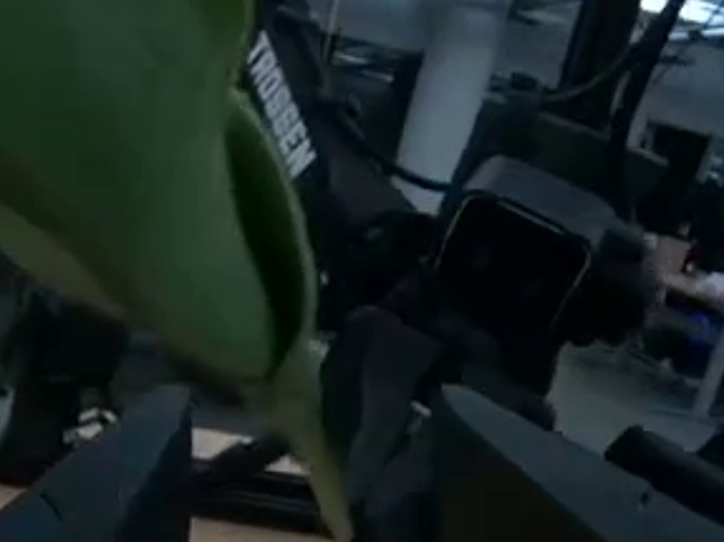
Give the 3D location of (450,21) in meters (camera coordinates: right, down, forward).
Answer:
(0.528, -1.565, 5.275)

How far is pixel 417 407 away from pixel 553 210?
77 mm

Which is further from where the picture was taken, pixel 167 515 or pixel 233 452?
pixel 233 452

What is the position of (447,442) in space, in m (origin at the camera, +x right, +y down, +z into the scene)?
(0.010, 0.021, 0.100)

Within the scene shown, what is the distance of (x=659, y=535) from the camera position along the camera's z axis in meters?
0.07

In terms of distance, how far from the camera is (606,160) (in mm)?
326

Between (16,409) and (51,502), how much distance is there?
0.64m

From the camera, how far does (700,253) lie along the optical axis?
5.33 meters

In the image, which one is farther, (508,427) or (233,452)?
(233,452)

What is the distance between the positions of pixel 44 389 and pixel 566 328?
19.40 inches

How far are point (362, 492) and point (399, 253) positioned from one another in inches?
6.45

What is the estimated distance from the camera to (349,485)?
22.8 cm

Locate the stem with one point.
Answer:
(316,457)

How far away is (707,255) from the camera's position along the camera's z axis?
17.489 ft

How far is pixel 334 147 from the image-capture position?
43.6 centimetres

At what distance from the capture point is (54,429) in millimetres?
645

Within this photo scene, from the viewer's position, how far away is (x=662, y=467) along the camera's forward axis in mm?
259
